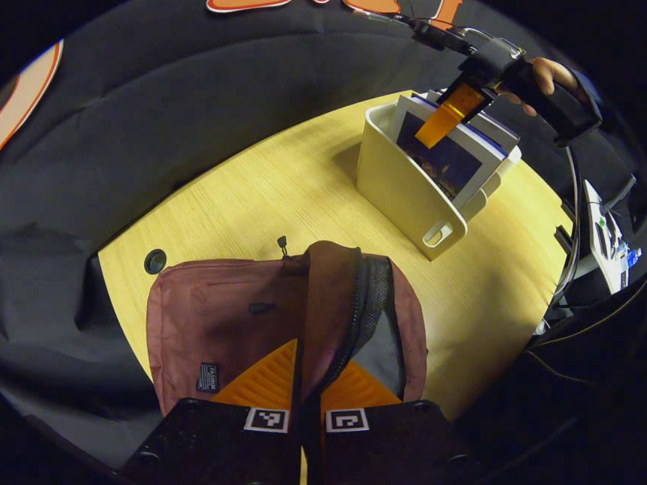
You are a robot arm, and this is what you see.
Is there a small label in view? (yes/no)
yes

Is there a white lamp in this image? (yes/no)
no

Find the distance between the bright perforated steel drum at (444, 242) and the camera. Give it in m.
not found

